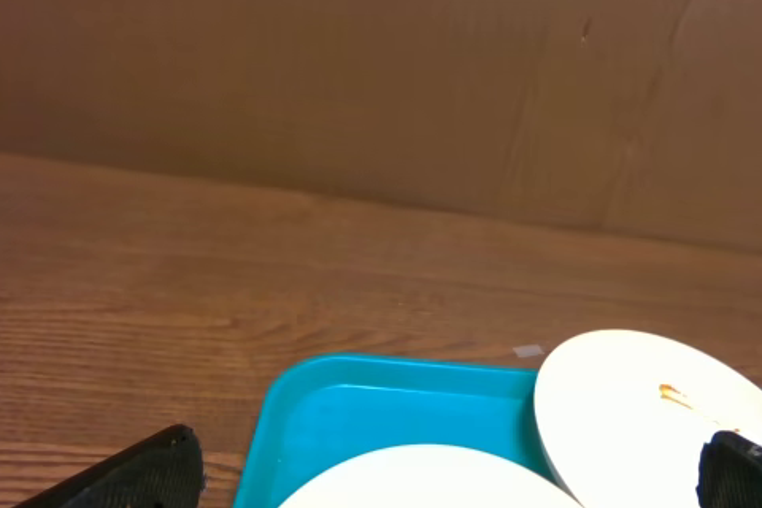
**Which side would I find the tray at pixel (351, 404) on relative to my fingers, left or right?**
left

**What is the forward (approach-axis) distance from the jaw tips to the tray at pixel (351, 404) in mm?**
186 mm

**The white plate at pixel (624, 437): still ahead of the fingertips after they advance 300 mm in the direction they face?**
no

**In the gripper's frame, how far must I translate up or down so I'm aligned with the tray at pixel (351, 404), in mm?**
148 mm down

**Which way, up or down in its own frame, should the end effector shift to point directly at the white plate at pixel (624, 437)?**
down

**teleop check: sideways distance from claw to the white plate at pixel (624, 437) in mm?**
116 mm right

